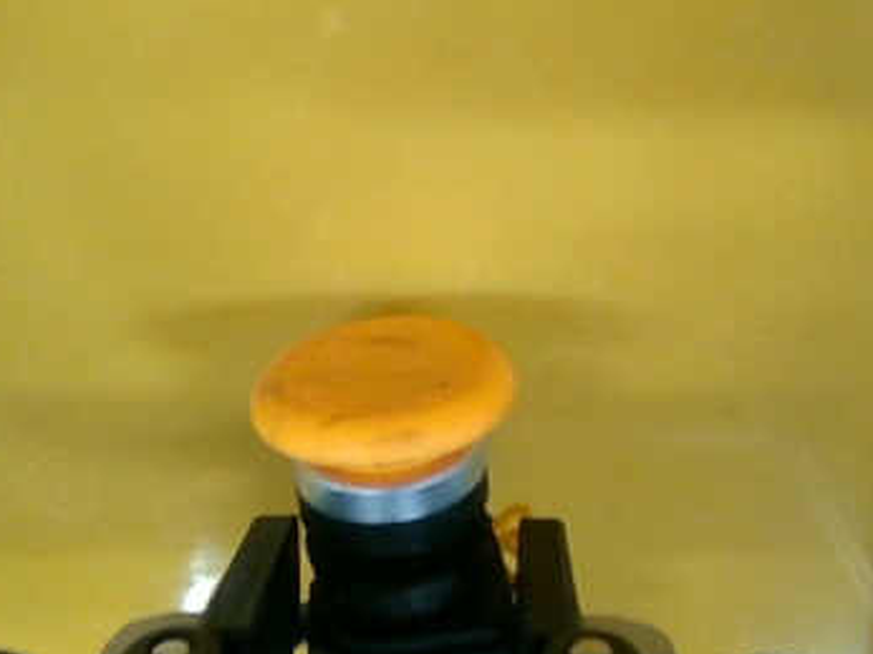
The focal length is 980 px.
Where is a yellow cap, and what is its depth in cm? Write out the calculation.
Position in the image: (379, 402)
Opposite edges: (253, 400), (510, 400)
Span in pixels = 510 - 253 = 257 px
Real span ≈ 3.8 cm
Depth = focal length · real span / span in pixels = 980 · 3.8 / 257 = 14.5 cm
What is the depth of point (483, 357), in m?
0.149
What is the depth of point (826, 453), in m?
0.192
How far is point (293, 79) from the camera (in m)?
0.162
